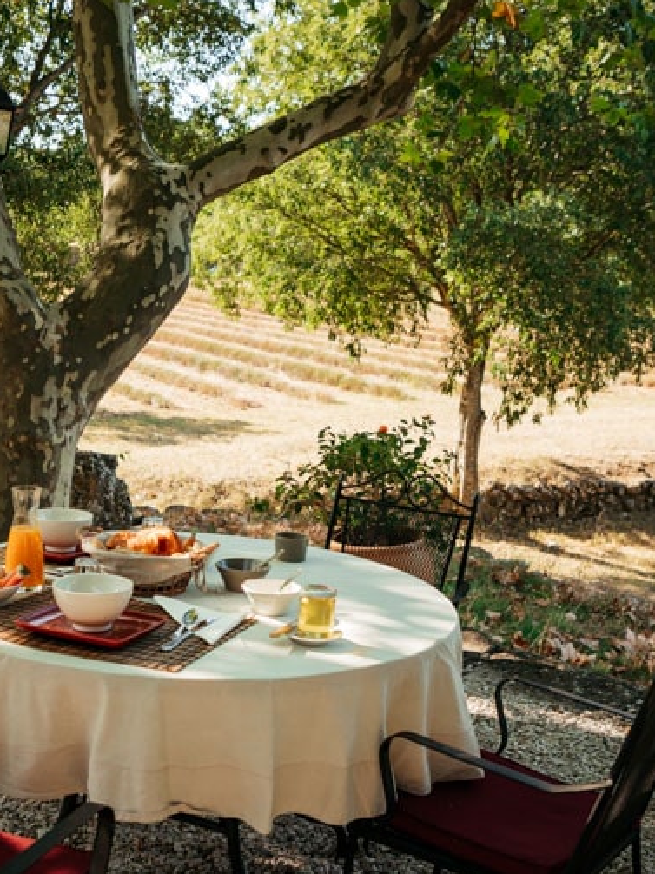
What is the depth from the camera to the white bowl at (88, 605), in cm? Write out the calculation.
Edge pixels: (52, 593), (133, 593)
True size across the view ~ 20.9 cm
Size in the image = 133 - 52 = 81 px
Focal length ~ 960 px
Distance from the camera = focal length * true size / size in the image = 960 * 20.9 / 81 = 247.7 cm
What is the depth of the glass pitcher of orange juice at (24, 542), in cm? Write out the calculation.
Edge pixels: (27, 485), (27, 587)
True size across the view ~ 31.6 cm
Size in the image = 587 - 485 = 102 px
Distance from the camera = focal length * true size / size in the image = 960 * 31.6 / 102 = 297.4 cm
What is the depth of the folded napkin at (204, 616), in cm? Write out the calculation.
Edge pixels: (154, 602), (249, 613)
True size across the view ~ 27.1 cm
Size in the image = sqrt((249 - 154)**2 + (613 - 602)**2) = 96 px
Distance from the camera = focal length * true size / size in the image = 960 * 27.1 / 96 = 271.0 cm
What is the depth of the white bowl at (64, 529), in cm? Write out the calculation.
Edge pixels: (36, 524), (93, 524)
True size across the view ~ 19.6 cm
Size in the image = 93 - 36 = 57 px
Distance from the camera = focal length * true size / size in the image = 960 * 19.6 / 57 = 330.1 cm
